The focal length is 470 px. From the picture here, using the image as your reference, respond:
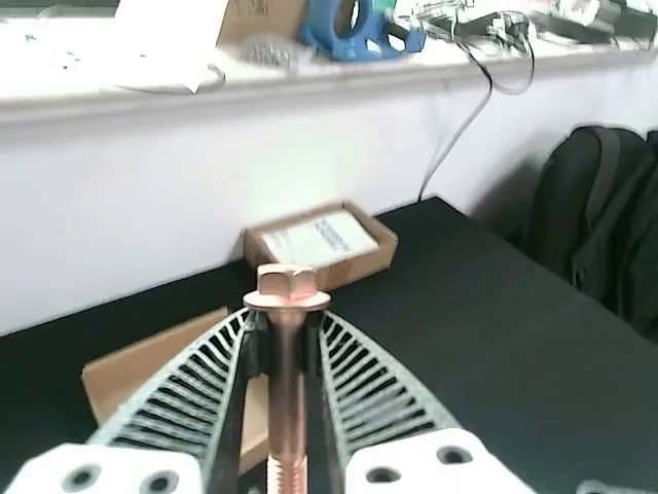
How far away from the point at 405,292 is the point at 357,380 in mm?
661

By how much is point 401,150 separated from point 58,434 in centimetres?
64.8

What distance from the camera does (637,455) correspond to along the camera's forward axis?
22.76 inches

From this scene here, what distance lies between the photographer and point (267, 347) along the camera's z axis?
0.121 metres

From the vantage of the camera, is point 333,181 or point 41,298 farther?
point 333,181

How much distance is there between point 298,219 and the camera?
0.749 metres

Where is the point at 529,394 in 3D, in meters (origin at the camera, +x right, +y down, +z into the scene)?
(0.277, 0.207, 0.622)

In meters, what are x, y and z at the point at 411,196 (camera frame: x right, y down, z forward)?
(0.182, -0.085, 0.932)

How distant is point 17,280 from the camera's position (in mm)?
517

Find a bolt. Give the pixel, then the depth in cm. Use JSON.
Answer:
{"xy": [286, 386], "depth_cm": 12.3}

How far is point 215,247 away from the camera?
67.9cm

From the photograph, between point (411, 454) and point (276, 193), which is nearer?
point (411, 454)

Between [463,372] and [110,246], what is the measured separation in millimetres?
480

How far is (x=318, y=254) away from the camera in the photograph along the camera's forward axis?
2.297 feet

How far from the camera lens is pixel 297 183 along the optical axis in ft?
2.336

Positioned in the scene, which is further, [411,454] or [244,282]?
[244,282]

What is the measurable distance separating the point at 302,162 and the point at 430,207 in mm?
415

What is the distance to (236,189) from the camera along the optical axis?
0.644m
